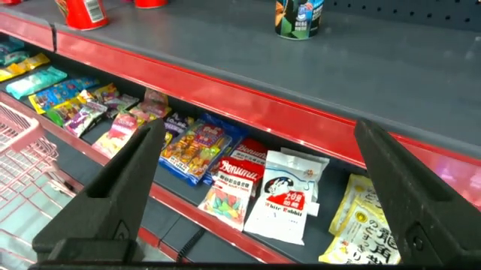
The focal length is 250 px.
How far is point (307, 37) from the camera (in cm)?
35.7
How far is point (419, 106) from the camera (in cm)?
24.4
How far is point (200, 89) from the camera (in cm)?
30.7
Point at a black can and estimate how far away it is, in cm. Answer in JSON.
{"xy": [298, 17], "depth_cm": 34.3}
